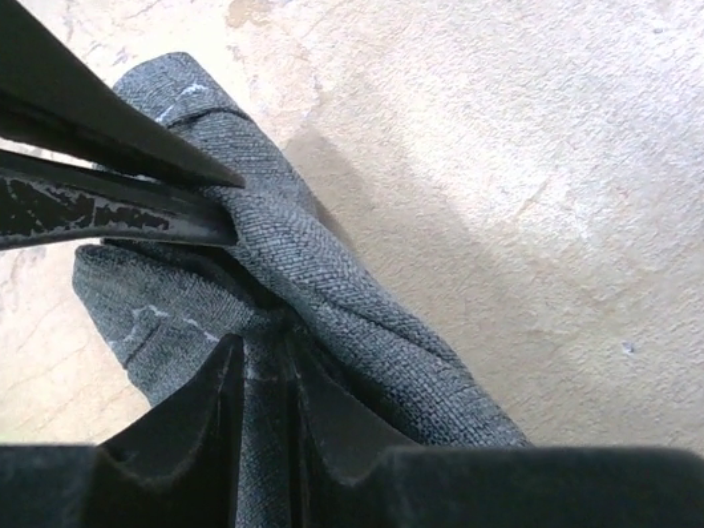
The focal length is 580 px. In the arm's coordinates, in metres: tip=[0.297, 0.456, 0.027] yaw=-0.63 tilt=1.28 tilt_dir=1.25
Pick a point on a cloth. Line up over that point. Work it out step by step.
Cloth: at (172, 297)
Spot straight below the gripper: (303, 351)
Offset right in the picture ~ -0.014 m
Offset up in the picture ~ 0.011 m
Picture right, in the arm's axes = (cos(yaw), sin(yaw)) = (cos(-0.63), sin(-0.63)) = (0.808, -0.589)
Picture up, in the arm's axes = (-sin(yaw), cos(yaw)) = (0.589, 0.808)
Move = offset right * picture right + offset up * picture up = -0.014 * (0.808, -0.589) + 0.011 * (0.589, 0.808) = (-0.005, 0.017) m
Goal = tip + move = (0.297, 0.456) + (-0.005, 0.017) = (0.292, 0.473) m
Length of the move = sqrt((-0.005)**2 + 0.017**2) = 0.018 m
Already lined up (within 0.02 m)? 0.018 < 0.02, so yes
